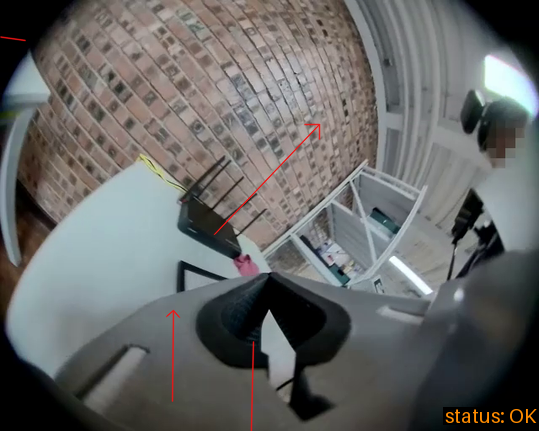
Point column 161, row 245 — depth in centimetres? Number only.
20.9
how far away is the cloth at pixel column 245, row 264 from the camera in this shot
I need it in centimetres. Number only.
44.5
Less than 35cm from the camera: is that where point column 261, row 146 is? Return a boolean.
False
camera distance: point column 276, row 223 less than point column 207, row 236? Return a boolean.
False
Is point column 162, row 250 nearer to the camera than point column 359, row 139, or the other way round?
point column 162, row 250
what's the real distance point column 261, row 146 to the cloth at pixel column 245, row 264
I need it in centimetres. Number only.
52.4
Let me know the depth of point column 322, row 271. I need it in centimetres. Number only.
72.4
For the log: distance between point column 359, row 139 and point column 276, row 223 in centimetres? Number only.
104.2
